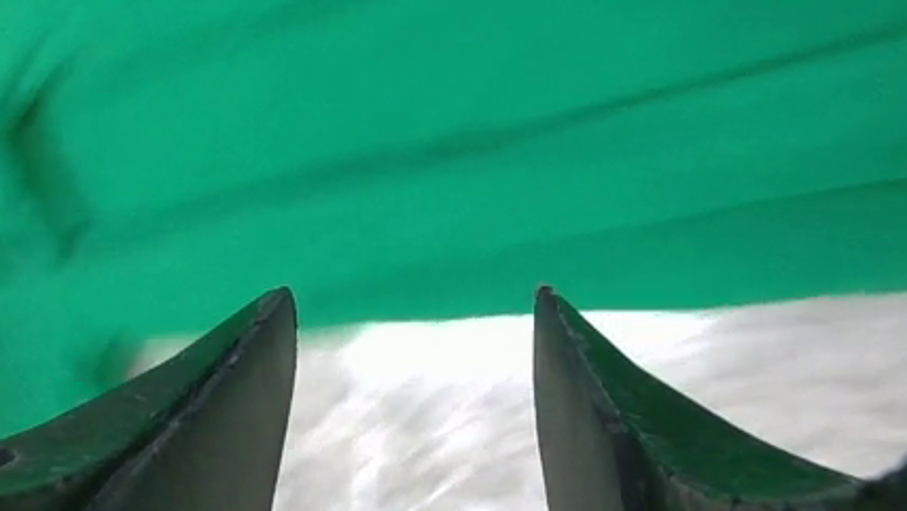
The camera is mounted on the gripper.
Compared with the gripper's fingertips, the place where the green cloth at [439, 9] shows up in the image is higher.
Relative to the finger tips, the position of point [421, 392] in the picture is lower.
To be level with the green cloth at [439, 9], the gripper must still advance 13.5 centimetres.
